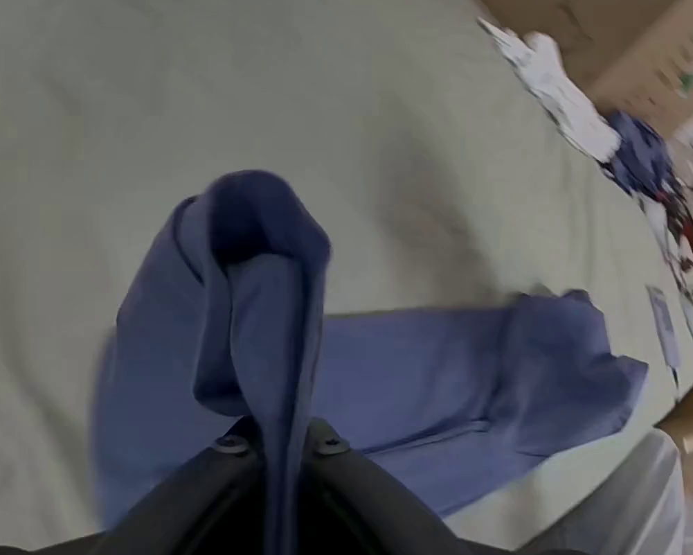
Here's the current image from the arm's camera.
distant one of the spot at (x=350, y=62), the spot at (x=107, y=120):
spot at (x=350, y=62)
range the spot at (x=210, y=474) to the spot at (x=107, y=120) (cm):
31.1
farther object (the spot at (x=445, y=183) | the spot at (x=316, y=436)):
spot at (x=445, y=183)
